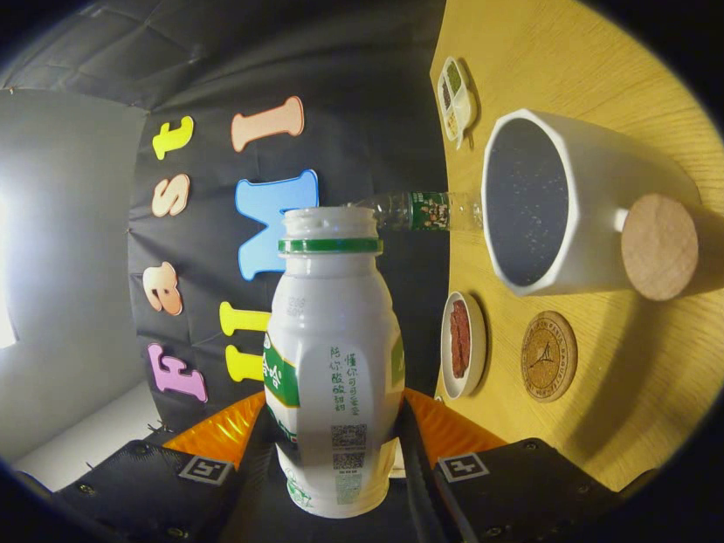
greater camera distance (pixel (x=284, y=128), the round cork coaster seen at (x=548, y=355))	Pixel (x=284, y=128).
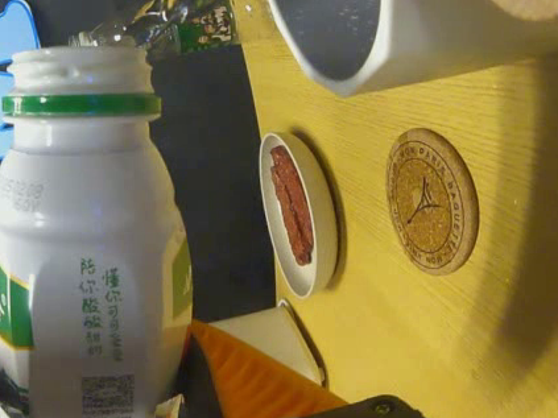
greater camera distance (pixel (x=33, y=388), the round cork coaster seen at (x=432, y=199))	The round cork coaster seen at (x=432, y=199).
